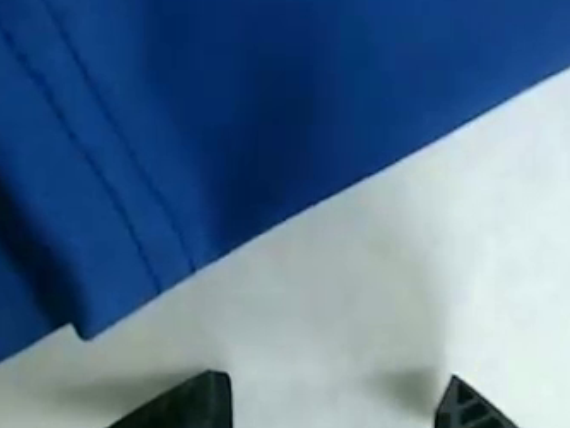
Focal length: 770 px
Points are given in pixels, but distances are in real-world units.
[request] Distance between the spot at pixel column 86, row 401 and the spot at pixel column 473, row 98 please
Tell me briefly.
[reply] Approximately 7.0 cm.
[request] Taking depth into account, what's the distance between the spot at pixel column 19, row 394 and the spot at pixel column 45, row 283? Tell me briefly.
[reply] About 2.1 cm apart.
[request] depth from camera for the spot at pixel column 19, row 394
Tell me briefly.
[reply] Looks like 11.1 cm.
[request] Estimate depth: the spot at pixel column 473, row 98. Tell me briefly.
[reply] Close to 10.2 cm.
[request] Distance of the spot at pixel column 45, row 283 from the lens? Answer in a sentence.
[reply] The depth is 10.2 cm.
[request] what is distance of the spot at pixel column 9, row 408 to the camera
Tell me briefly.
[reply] Depth: 11.1 cm.
